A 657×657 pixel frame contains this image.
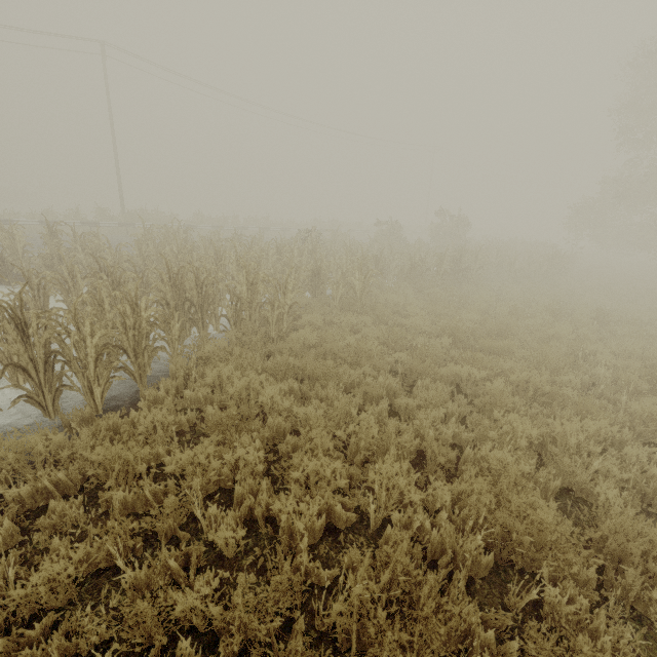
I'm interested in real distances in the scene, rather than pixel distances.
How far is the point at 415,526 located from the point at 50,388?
518cm

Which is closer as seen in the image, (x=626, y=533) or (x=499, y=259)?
(x=626, y=533)

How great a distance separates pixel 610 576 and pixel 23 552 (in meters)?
5.42

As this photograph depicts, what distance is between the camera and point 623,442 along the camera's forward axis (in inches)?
194

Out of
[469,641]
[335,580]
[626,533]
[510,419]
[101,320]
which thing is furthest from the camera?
[101,320]

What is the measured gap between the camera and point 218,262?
10.0 metres

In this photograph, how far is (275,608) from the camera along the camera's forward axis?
257 cm

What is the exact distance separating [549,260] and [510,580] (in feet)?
60.7

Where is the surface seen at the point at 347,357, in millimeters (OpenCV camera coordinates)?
(374, 576, 6469)

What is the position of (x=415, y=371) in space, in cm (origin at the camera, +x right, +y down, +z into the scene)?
(166, 82, 630)

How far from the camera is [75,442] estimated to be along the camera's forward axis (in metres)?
3.71

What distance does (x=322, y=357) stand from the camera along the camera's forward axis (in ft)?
23.1

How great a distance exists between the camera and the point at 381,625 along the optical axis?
7.91 ft

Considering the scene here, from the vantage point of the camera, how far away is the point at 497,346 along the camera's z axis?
290 inches

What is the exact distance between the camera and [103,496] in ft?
11.2

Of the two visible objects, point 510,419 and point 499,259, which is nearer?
point 510,419

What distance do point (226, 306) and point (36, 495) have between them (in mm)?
4828

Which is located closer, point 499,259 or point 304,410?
point 304,410

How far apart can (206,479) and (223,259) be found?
7705 mm

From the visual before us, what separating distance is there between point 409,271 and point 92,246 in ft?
37.1

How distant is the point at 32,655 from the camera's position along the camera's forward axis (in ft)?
7.38

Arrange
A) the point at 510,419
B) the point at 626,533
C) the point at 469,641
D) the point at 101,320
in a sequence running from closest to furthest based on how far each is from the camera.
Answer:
the point at 469,641
the point at 626,533
the point at 510,419
the point at 101,320

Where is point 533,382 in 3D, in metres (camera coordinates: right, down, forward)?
(3.62, 0.95, 5.80)
